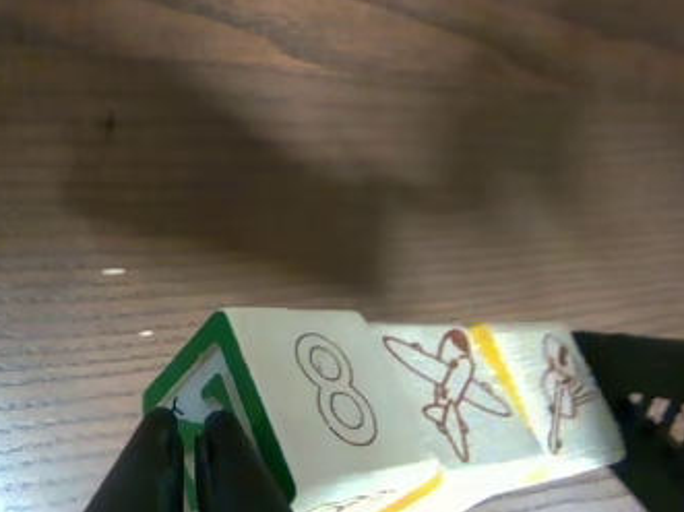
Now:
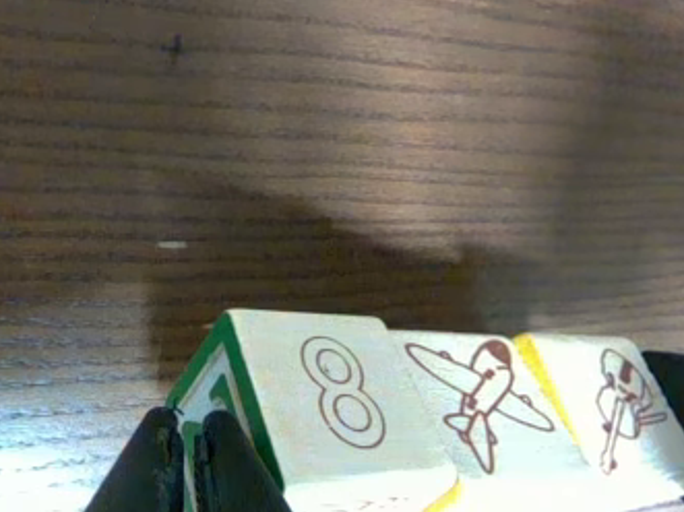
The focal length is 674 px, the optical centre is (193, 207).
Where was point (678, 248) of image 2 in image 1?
[526, 257]
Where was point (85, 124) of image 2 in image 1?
[43, 183]
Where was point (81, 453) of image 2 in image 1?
[47, 436]
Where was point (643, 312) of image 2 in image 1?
[501, 310]
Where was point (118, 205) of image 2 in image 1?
[70, 243]
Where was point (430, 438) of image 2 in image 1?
moved
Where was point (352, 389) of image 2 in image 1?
moved
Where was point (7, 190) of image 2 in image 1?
out of view
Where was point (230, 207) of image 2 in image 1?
[157, 241]
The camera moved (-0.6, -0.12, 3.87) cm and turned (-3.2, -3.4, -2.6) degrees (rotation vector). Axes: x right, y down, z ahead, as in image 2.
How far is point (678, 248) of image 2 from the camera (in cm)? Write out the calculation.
Same point in image 1: (526, 257)
Lens distortion: too large to triangulate
Estimated depth ~ 17.5 cm
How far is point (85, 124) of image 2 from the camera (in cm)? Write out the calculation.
Same point in image 1: (43, 183)
Lens distortion: small
Without the rotation = (43, 183) rotated by (3.2, 3.4, 2.6) degrees = (86, 140)
Parallax in y = 140 - 124 = 16 px
Pixels from centre = 140 - 207 = -67 px
Depth = (focal length * move down - pixels from centre * move ahead) / parallax = (674 * (-0.12) - (-67) * 3.87) / 16 = (-80.88 - (-259.29)) / 16 = 178.41 / 16 = 11.2 cm
